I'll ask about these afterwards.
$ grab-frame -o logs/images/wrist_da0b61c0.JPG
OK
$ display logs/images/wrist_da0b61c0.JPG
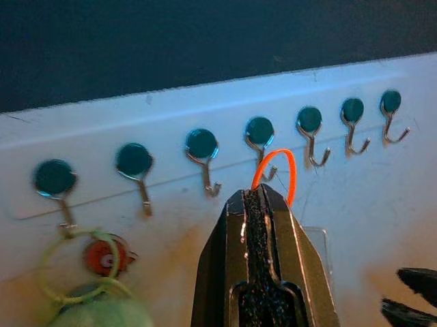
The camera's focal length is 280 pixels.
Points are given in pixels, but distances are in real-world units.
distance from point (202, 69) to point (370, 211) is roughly 18.3 centimeters
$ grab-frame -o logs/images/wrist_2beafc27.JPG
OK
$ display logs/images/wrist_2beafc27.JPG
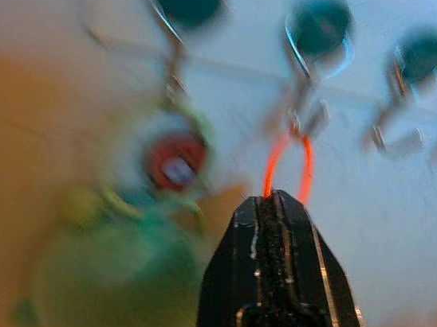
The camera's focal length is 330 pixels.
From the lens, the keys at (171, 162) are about 11.0 centimeters away.
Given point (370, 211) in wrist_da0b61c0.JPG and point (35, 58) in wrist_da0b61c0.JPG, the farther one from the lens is point (370, 211) in wrist_da0b61c0.JPG.
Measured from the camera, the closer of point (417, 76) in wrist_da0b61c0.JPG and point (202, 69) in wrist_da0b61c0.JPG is point (202, 69) in wrist_da0b61c0.JPG.
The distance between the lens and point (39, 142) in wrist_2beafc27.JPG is 9.9 centimeters.
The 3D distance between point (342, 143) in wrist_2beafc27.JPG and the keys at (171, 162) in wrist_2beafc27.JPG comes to 7.0 centimeters.
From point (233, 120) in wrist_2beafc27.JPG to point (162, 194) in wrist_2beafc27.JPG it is 3.5 centimeters.
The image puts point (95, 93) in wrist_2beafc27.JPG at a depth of 9.7 centimeters.
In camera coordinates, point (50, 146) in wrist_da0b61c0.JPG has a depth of 13.3 centimeters.
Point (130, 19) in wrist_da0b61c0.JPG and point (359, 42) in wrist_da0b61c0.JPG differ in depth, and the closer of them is point (130, 19) in wrist_da0b61c0.JPG.
